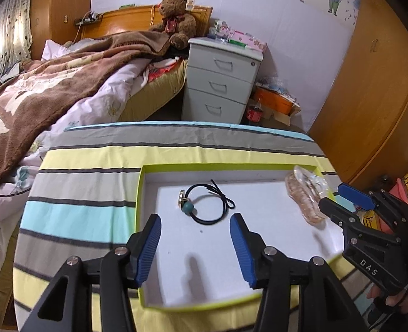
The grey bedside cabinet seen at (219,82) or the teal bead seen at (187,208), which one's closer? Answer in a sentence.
Measured from the camera, the closer of the teal bead seen at (187,208) and the grey bedside cabinet seen at (219,82) is the teal bead.
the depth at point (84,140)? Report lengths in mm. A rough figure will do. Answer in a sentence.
As far as I can tell, point (84,140) is 235 mm from the camera.
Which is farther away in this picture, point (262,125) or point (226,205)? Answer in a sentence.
Between point (262,125) and point (226,205), the more distant from the lens is point (262,125).
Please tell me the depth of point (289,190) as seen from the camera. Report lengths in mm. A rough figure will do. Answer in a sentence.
The estimated depth of point (289,190) from the camera is 234 mm.
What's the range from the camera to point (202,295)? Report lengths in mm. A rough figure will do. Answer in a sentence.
In this image, the depth of point (202,295) is roughly 130 mm.
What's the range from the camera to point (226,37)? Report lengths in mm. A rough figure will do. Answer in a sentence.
Relative to the camera, point (226,37) sits at a depth of 850 mm.
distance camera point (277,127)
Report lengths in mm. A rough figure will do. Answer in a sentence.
The camera sees point (277,127) at a depth of 1132 mm.
